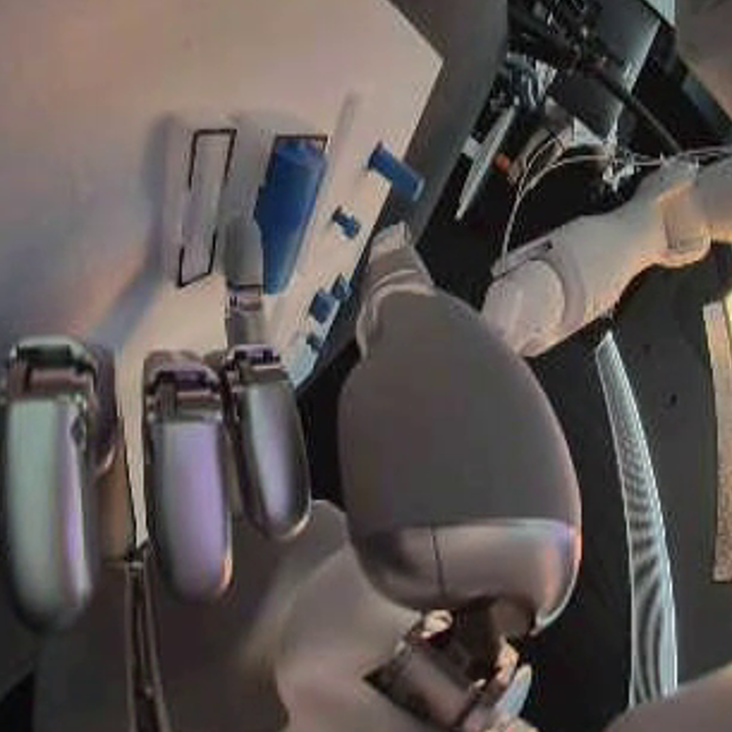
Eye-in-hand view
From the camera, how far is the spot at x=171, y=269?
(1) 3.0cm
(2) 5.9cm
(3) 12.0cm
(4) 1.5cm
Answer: 3
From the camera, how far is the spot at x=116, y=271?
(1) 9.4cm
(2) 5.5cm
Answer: 1
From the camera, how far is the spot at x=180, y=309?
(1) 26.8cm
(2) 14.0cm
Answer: 2
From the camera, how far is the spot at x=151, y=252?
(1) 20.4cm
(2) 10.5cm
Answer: 2
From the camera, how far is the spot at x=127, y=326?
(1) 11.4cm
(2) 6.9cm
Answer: 1
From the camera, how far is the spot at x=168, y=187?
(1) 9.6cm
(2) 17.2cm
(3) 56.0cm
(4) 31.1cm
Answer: 1
